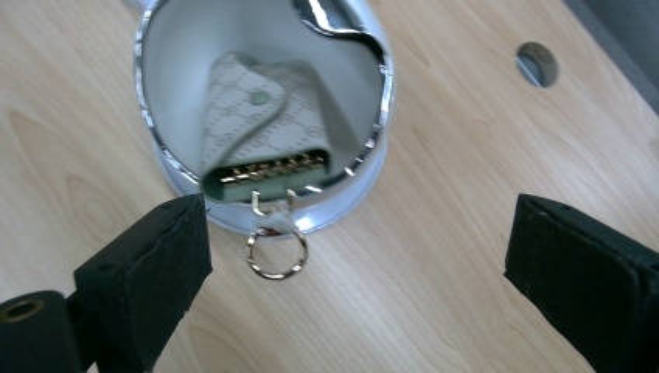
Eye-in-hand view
Can you tell if the point at (x=546, y=255) is more than 10 centimeters away from the camera? True or false? Answer: False
Which is farther from the spot the photo was taken from, the point at (x=143, y=129) or the point at (x=616, y=193)? Answer: The point at (x=616, y=193)
What's the z-distance of the point at (x=633, y=151) from the camera? Answer: 33.6 centimeters
The point at (x=277, y=263) vs the point at (x=246, y=195), which is nearer the lens? Answer: The point at (x=246, y=195)
What is the depth value of the point at (x=149, y=300)? Answer: 6.4 centimeters
Calculate the distance from the point at (x=149, y=300) to the point at (x=633, y=151). Answer: 43.8 centimeters
